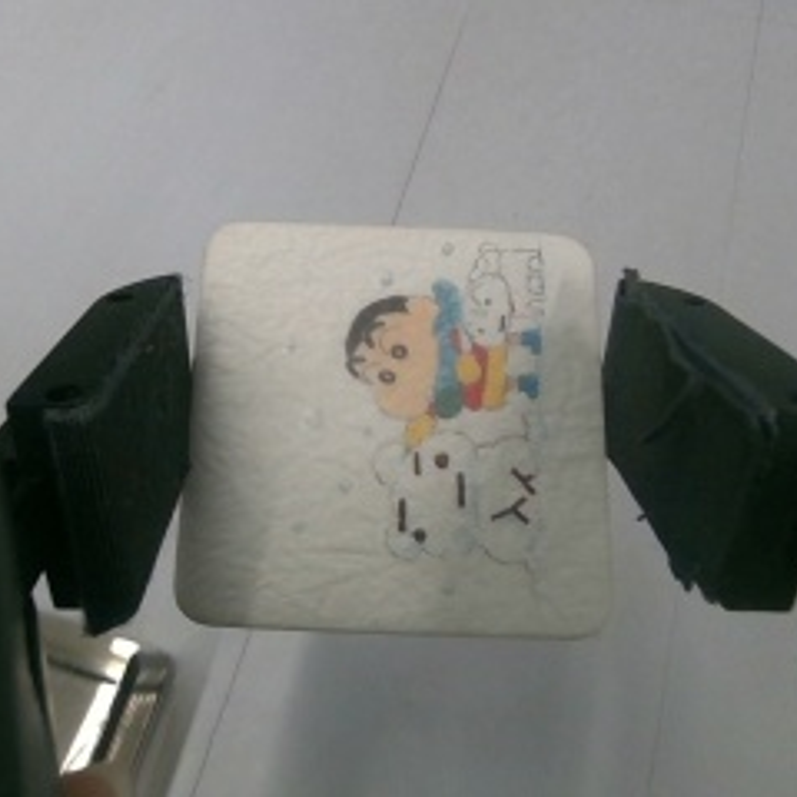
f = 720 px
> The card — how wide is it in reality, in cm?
5 centimeters
